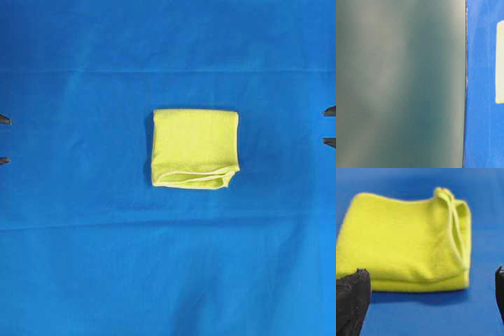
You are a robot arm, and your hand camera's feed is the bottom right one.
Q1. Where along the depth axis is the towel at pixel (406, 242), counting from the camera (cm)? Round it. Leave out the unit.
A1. 46

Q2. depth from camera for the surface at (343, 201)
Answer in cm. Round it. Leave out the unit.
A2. 57

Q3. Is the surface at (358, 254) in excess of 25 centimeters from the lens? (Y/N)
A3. Y

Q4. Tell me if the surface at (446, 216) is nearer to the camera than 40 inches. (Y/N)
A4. Y

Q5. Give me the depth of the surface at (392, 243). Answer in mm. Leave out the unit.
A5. 458

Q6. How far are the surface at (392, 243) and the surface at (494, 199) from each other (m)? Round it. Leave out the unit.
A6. 0.17

